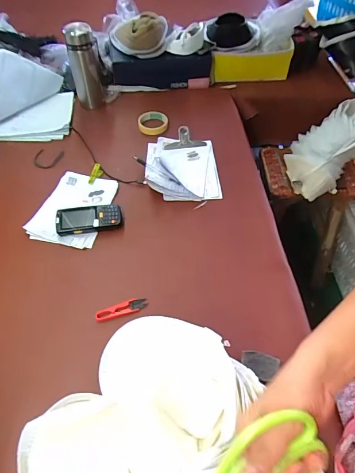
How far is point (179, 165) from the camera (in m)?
0.886
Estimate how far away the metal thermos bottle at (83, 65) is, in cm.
108.0
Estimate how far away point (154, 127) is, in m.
1.000
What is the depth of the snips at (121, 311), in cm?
67.7
